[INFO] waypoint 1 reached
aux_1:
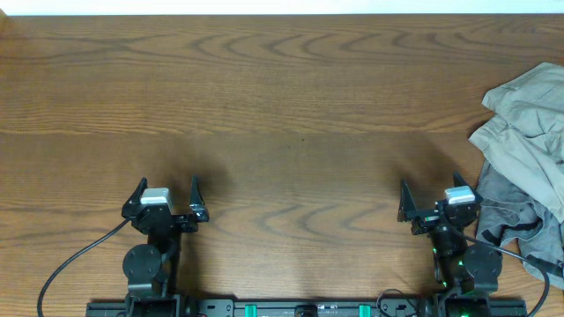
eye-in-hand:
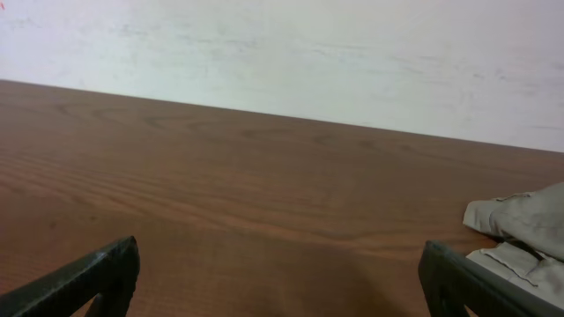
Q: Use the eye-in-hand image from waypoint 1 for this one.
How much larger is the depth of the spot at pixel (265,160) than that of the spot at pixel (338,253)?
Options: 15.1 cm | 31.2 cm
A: 15.1 cm
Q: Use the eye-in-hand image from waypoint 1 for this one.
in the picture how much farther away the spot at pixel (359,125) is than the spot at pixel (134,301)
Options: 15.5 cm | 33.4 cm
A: 33.4 cm
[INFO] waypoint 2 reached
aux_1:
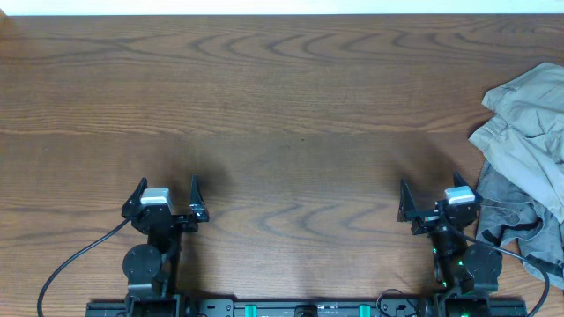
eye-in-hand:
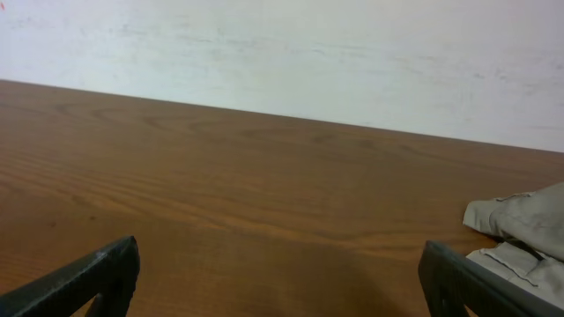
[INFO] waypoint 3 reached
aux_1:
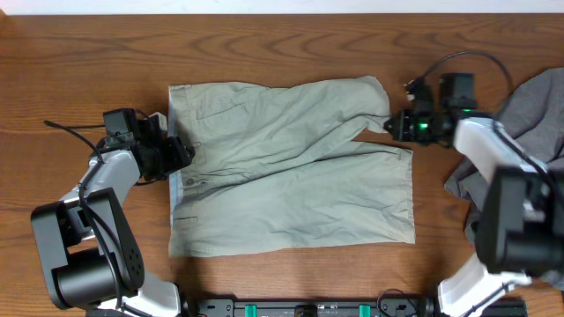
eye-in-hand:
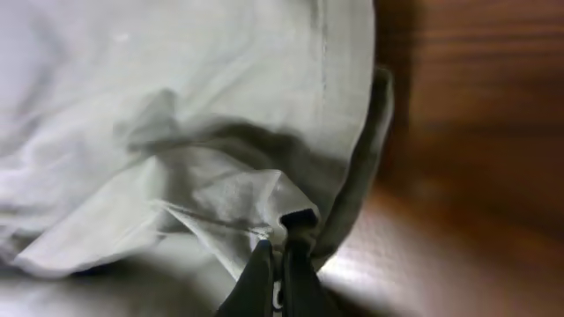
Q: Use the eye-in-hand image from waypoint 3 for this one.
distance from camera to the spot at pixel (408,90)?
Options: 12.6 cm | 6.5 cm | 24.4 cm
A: 12.6 cm
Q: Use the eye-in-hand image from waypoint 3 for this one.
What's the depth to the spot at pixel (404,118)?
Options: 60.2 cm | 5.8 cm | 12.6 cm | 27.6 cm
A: 12.6 cm
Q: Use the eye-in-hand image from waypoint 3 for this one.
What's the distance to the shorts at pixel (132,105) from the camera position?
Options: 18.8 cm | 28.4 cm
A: 18.8 cm
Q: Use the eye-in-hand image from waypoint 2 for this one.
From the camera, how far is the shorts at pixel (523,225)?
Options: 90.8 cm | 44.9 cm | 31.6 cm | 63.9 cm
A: 31.6 cm
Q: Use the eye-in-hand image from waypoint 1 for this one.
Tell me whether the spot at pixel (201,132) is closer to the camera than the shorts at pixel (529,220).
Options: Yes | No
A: No
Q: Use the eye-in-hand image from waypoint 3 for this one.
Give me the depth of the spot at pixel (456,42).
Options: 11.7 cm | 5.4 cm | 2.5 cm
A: 11.7 cm
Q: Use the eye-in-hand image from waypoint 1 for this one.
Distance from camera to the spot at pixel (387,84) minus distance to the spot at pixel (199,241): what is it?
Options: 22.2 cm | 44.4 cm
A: 22.2 cm
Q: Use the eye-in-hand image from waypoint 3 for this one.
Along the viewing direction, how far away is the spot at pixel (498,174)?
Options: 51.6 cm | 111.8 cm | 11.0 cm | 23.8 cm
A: 11.0 cm
